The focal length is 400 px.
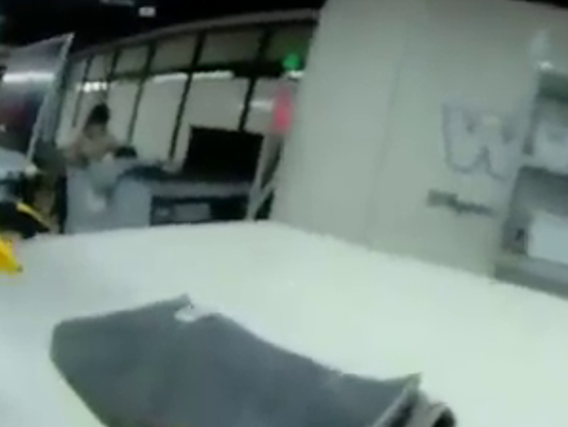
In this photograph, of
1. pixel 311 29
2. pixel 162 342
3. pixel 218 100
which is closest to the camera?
pixel 162 342

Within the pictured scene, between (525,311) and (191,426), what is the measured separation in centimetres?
73.4

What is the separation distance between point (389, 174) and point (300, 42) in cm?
198.5

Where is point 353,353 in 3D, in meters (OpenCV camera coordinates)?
(0.076, 0.160, 0.442)

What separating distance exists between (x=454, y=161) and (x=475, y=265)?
78.5 centimetres

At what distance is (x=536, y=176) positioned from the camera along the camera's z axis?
93.86 inches

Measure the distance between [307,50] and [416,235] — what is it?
7.638 feet

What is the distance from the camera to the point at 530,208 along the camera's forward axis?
2411mm

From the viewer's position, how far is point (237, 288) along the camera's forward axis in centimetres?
62.6

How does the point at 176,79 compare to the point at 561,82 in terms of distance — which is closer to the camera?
the point at 561,82

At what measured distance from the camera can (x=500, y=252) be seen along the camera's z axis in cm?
201.0

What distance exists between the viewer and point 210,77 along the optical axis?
4687 millimetres

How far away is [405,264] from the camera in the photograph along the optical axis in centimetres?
103.4

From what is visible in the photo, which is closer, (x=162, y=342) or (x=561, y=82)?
(x=162, y=342)

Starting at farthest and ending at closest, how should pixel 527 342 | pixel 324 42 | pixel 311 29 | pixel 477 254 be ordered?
pixel 311 29 > pixel 324 42 > pixel 477 254 > pixel 527 342

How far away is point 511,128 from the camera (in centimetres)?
250.4

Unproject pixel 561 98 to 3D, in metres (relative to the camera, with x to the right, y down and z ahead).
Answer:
(1.772, -0.862, 2.192)

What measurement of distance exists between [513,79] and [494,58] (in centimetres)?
22.4

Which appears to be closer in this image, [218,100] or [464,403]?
[464,403]

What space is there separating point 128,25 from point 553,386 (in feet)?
20.504

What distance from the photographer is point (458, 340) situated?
511 millimetres

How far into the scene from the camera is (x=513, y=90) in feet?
8.182

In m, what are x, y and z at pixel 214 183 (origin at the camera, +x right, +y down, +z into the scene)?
(-0.513, -0.217, 2.917)
